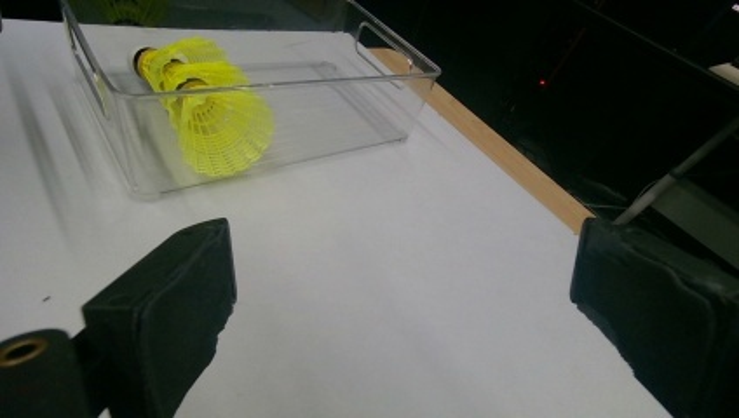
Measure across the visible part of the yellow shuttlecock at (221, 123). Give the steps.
Real size ≈ 10.5 cm
Edge pixels: (177, 42), (245, 167)
Size in pixels = sqrt((245 - 177)^2 + (167 - 42)^2) = 142 px
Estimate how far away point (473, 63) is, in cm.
146.3
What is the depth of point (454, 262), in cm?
28.7
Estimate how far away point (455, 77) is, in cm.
151.2
